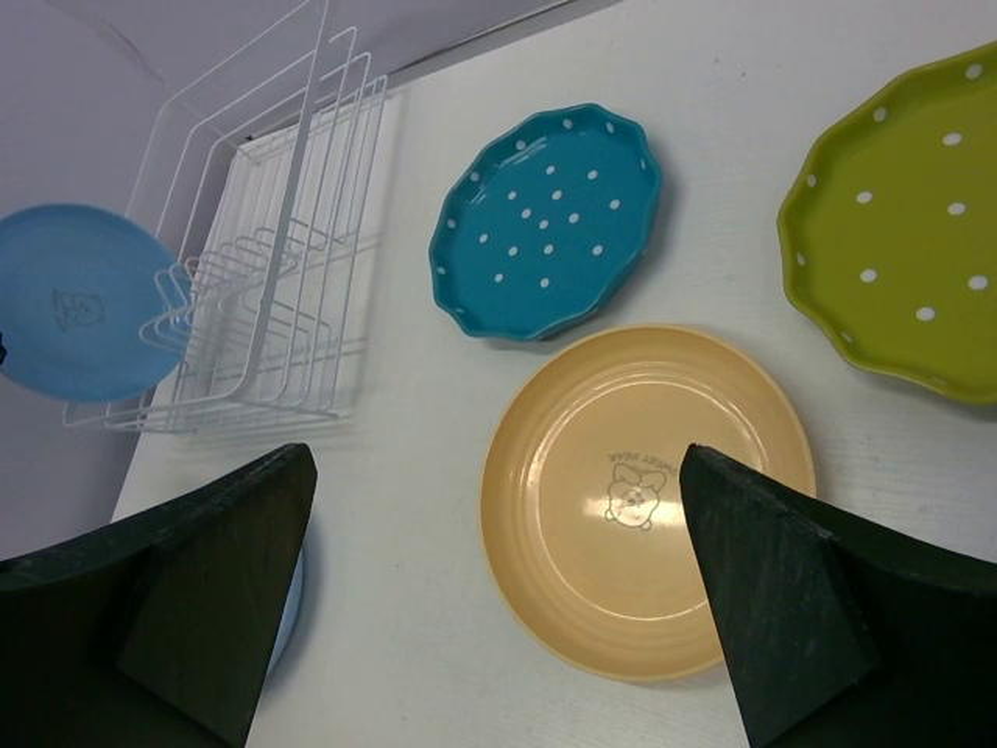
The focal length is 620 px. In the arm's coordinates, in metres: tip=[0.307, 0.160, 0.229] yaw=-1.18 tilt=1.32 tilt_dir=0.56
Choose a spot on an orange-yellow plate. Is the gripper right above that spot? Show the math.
Orange-yellow plate: at (647, 499)
Where the gripper would land: (737, 555)
Offset right in the image: about -0.046 m
Offset up in the image: about 0.036 m
Image right, in the arm's axes = (cos(yaw), sin(yaw)) = (cos(-1.18), sin(-1.18)) = (0.381, -0.925)
Image up, in the arm's axes = (-sin(yaw), cos(yaw)) = (0.925, 0.381)
Move = offset right * image right + offset up * image up = -0.046 * (0.381, -0.925) + 0.036 * (0.925, 0.381) = (0.016, 0.056) m
Target = tip + move = (0.307, 0.160) + (0.016, 0.056) = (0.323, 0.216) m
Length of the move = sqrt(0.016^2 + 0.056^2) = 0.058 m
Lined up (within 0.02 m)? 0.058 >= 0.02, so no
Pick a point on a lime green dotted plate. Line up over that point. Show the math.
Lime green dotted plate: at (904, 234)
Where the gripper would land: (737, 555)
Offset right in the image: about 0.112 m
Offset up in the image: about 0.155 m
Image right, in the arm's axes = (cos(yaw), sin(yaw)) = (cos(-1.18), sin(-1.18)) = (0.381, -0.925)
Image up, in the arm's axes = (-sin(yaw), cos(yaw)) = (0.925, 0.381)
Move = offset right * image right + offset up * image up = 0.112 * (0.381, -0.925) + 0.155 * (0.925, 0.381) = (0.186, -0.045) m
Target = tip + move = (0.307, 0.160) + (0.186, -0.045) = (0.493, 0.115) m
Length of the move = sqrt(0.186^2 + (-0.045)^2) = 0.191 m
Lined up to begin with (within 0.02 m)? 0.191 >= 0.02, so no
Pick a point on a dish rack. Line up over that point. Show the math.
Dish rack: at (265, 296)
Where the gripper would land: (737, 555)
Offset right in the image: about -0.283 m
Offset up in the image: about 0.197 m
Image right, in the arm's axes = (cos(yaw), sin(yaw)) = (cos(-1.18), sin(-1.18)) = (0.381, -0.925)
Image up, in the arm's axes = (-sin(yaw), cos(yaw)) = (0.925, 0.381)
Move = offset right * image right + offset up * image up = -0.283 * (0.381, -0.925) + 0.197 * (0.925, 0.381) = (0.074, 0.337) m
Target = tip + move = (0.307, 0.160) + (0.074, 0.337) = (0.381, 0.497) m
Length of the move = sqrt(0.074^2 + 0.337^2) = 0.345 m
Lined up to begin with (within 0.02 m)? 0.345 >= 0.02, so no
